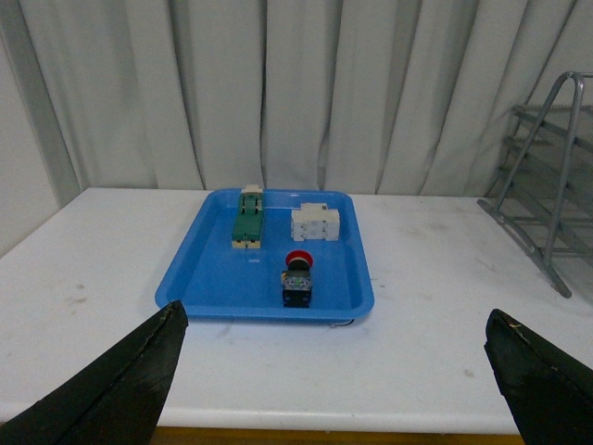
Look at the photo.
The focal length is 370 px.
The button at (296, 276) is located 36.8 centimeters from the end effector's fingertips.
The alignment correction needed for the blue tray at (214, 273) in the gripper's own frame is 12.4 centimeters to the left and 24.6 centimeters down.
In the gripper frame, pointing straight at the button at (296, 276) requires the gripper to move down.
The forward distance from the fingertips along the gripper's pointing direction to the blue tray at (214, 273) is 34.3 centimeters.
